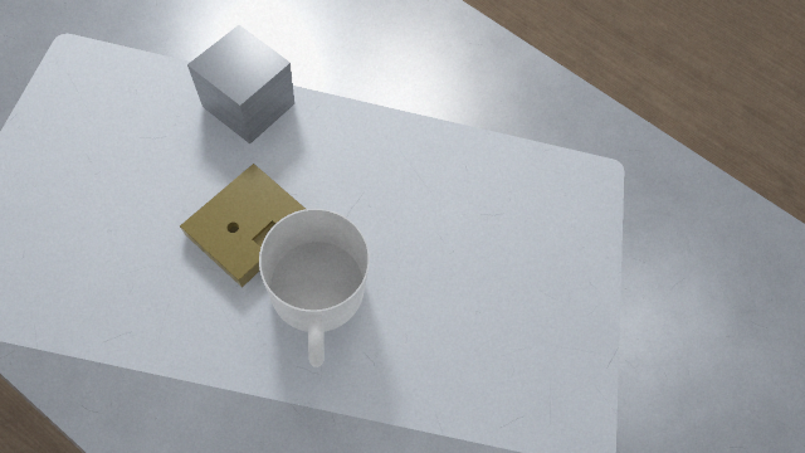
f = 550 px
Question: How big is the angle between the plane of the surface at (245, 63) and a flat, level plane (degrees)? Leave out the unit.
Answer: 0

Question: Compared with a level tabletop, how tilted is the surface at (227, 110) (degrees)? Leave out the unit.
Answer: 90

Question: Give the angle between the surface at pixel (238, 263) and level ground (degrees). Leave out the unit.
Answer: 0

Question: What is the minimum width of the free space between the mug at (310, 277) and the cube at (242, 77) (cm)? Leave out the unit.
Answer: 10.4

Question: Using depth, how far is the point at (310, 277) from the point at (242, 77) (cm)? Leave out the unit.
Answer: 16.7

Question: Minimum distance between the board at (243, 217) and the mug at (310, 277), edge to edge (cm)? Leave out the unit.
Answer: 0.5

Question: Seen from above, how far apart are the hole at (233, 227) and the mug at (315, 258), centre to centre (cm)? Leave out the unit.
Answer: 7.7

